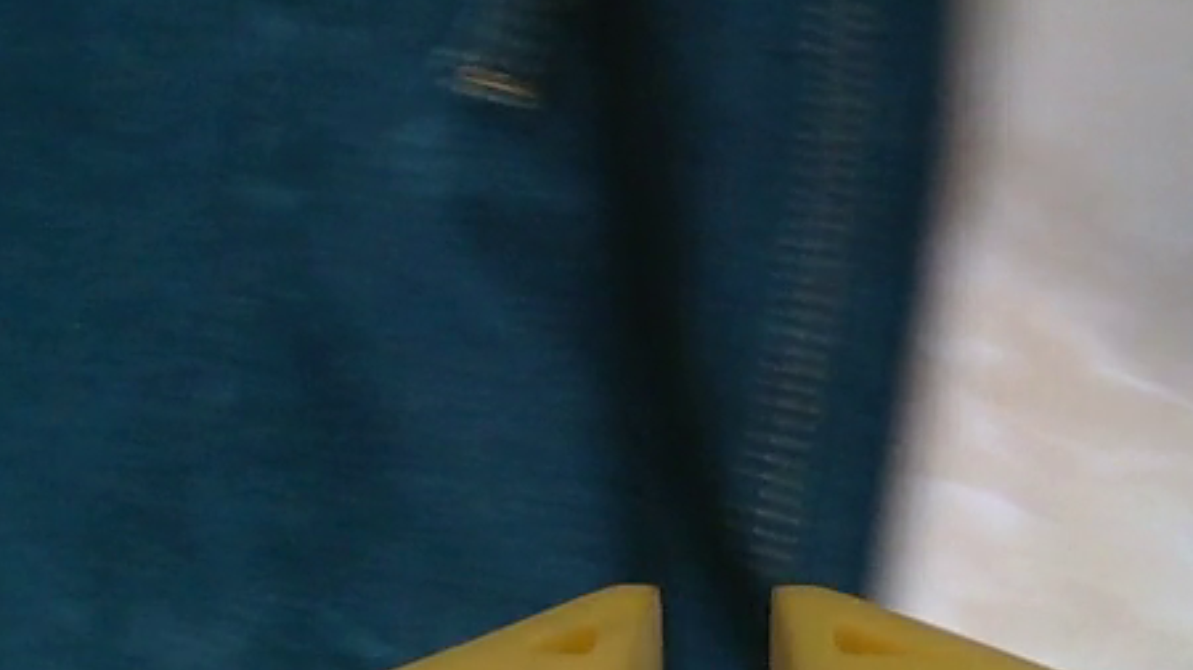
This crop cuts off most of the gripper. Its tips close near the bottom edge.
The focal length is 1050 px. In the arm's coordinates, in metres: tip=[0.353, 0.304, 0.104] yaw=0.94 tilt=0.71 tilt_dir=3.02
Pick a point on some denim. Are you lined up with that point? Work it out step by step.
Denim: at (401, 120)
Spot straight below the gripper: (922, 528)
Gap right in the picture: about -0.078 m
Gap up in the picture: about 0.068 m
Picture right, in the arm's axes = (cos(yaw), sin(yaw)) = (cos(0.94), sin(0.94)) = (0.590, 0.808)
Picture up, in the arm's axes = (-sin(yaw), cos(yaw)) = (-0.808, 0.590)
Move = gap right * picture right + gap up * picture up = -0.078 * (0.590, 0.808) + 0.068 * (-0.808, 0.590) = (-0.101, -0.023) m
Goal = tip + move = (0.353, 0.304) + (-0.101, -0.023) = (0.252, 0.281) m
Length of the move = sqrt((-0.101)^2 + (-0.023)^2) = 0.104 m
Lined up (within 0.02 m)? 0.104 >= 0.02, so no
